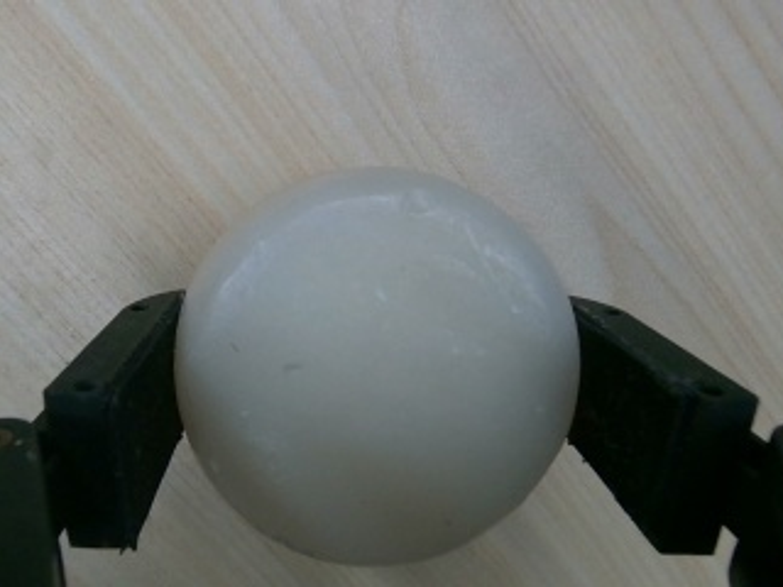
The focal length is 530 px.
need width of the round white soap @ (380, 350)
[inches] about 2.4 inches
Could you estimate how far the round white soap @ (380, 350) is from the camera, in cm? about 7.5 centimetres
